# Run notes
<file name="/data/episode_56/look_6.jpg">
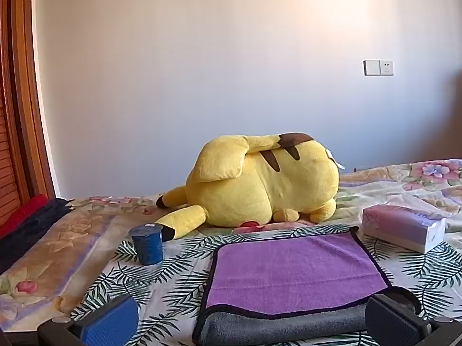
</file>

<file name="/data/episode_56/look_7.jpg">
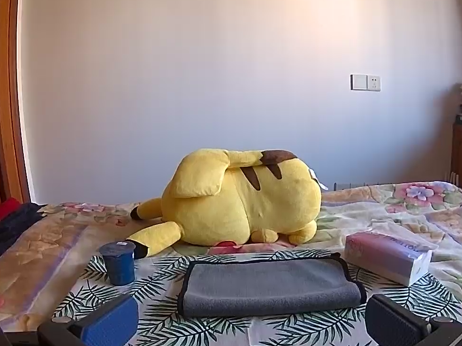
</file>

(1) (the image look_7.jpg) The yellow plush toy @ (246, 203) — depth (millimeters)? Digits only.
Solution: 831
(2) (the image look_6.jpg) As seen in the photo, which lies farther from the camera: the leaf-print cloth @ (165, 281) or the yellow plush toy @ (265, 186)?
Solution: yellow plush toy
